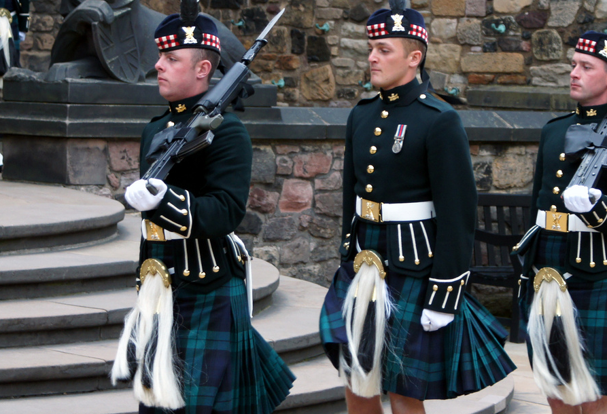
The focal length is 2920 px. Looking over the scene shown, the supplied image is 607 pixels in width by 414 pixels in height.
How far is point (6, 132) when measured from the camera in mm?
18854

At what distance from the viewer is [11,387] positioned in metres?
12.2

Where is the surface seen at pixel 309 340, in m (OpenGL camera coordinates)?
(0.03, -0.66, -14.54)

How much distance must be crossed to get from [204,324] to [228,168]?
0.48 metres

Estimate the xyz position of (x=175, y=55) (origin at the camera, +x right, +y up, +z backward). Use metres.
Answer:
(-0.39, 0.45, -8.78)

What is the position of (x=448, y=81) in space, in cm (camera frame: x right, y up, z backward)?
(124, 107, -2487)

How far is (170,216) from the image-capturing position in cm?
842

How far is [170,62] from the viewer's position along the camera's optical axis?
8.79 metres

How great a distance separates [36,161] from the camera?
18789 mm

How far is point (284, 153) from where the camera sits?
19.9 meters

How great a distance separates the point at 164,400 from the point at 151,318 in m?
0.32

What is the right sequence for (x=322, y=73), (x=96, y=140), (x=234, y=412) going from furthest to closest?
(x=322, y=73), (x=96, y=140), (x=234, y=412)

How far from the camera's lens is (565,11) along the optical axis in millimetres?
23858

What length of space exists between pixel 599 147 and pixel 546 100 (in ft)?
45.5

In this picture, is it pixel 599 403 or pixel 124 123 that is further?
pixel 124 123

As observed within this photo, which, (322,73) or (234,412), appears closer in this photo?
(234,412)

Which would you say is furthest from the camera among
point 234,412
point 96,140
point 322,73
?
point 322,73

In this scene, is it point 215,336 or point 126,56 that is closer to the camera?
point 215,336

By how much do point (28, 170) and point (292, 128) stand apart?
1887mm

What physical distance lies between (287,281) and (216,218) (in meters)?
9.42

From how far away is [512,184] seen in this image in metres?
22.1

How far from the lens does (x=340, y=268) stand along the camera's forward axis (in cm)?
970

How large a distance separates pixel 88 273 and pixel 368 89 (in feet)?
39.2
